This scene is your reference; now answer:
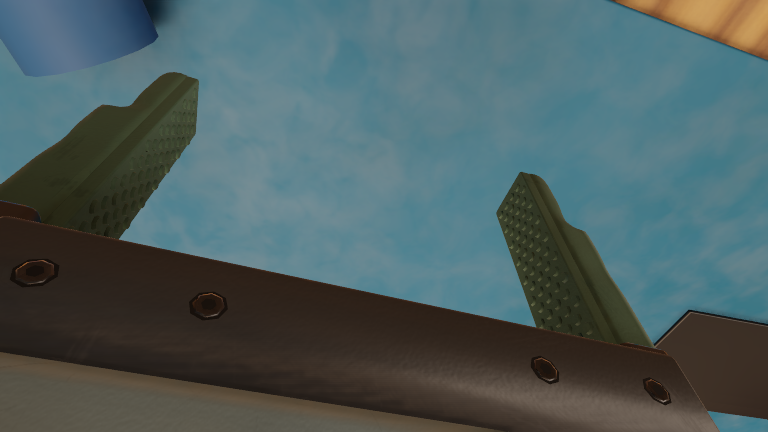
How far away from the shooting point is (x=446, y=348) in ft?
0.212

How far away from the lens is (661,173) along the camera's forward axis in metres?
0.384

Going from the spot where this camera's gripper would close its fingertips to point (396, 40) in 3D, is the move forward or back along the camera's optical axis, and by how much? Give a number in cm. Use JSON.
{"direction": "forward", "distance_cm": 16.2}

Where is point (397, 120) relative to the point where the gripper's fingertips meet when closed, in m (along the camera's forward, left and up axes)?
(0.200, -0.018, 0.055)

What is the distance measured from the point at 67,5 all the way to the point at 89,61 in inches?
1.13

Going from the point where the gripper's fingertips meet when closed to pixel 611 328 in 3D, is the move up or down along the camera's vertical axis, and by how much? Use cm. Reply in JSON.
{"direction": "down", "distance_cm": 4.8}

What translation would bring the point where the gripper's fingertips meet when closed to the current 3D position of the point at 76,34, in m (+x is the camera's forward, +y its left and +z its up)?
(0.087, 0.161, 0.077)

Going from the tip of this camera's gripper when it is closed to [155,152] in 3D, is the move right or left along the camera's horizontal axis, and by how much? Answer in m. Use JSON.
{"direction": "left", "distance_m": 0.052}

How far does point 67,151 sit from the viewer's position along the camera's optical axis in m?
0.091

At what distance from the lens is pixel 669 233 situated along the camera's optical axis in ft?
1.398

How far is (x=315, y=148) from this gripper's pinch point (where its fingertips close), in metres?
0.223

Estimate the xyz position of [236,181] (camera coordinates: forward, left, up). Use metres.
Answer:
(0.384, 0.130, 0.030)

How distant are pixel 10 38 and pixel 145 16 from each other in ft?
0.230

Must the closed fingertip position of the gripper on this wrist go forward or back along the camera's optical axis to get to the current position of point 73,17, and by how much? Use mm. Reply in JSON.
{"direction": "forward", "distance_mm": 83}

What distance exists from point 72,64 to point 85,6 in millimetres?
33

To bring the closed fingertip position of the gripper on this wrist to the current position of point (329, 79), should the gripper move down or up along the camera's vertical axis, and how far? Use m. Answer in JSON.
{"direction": "up", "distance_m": 0.081}

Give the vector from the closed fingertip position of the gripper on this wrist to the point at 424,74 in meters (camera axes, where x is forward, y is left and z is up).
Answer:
(0.177, -0.038, 0.085)

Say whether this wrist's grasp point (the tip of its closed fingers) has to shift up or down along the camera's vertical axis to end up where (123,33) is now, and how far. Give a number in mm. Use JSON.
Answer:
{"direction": "up", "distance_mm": 84}

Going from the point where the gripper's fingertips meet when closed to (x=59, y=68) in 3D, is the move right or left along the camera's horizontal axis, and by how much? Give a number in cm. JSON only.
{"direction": "left", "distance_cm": 17.4}

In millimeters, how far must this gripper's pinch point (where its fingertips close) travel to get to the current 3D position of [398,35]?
193
